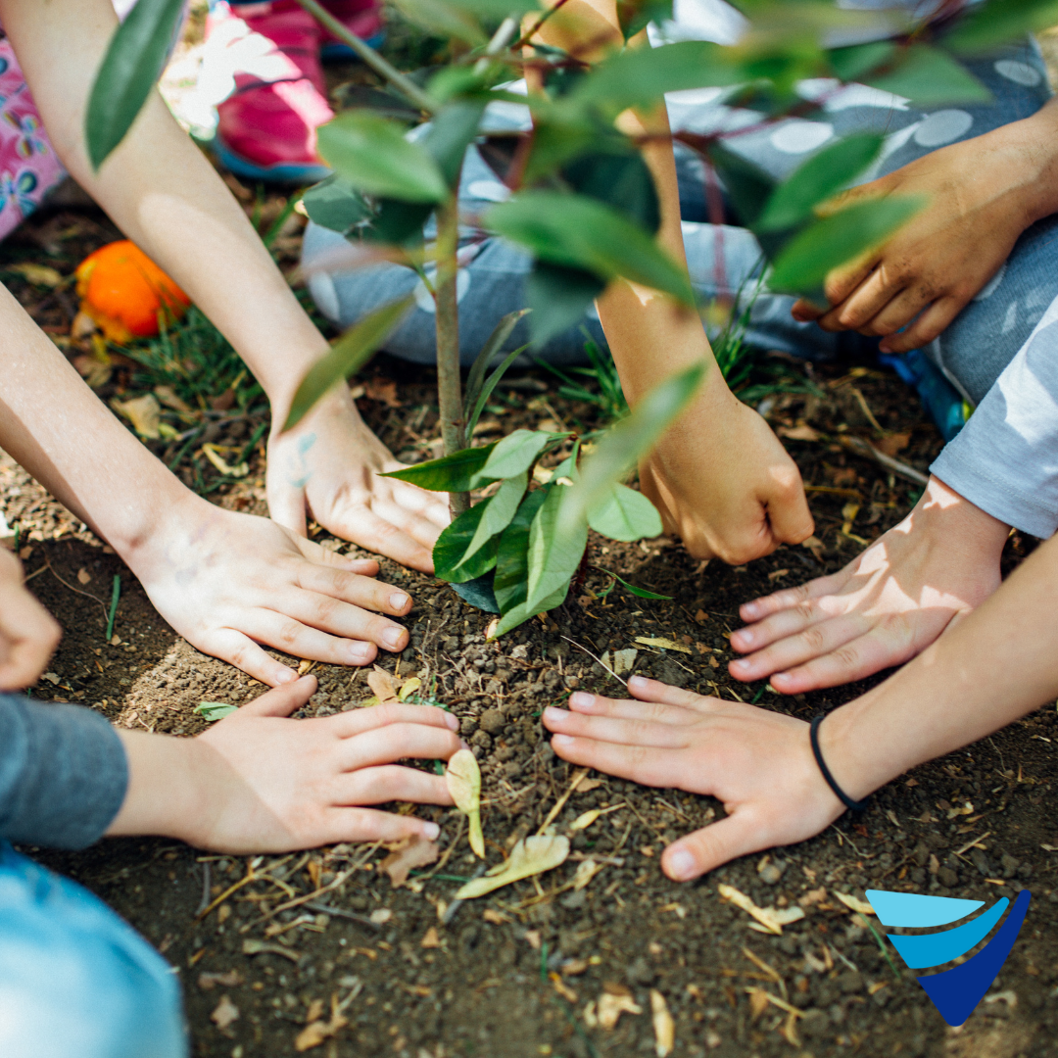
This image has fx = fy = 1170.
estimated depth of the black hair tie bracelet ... 59.7 centimeters
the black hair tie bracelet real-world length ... 5.1 centimeters
